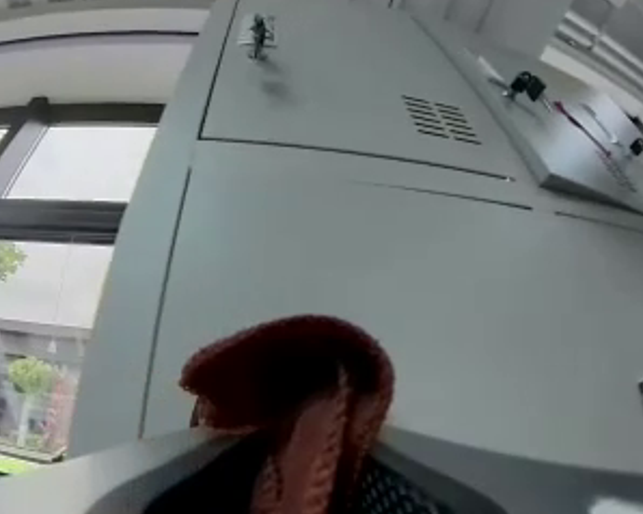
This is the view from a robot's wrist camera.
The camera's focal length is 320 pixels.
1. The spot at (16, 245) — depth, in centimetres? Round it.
About 86 cm.
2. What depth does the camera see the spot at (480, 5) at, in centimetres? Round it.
About 134 cm.
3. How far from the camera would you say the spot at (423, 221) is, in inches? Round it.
About 8 in.
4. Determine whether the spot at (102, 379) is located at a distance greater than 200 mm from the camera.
Nope.
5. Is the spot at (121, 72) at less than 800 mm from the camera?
Nope.
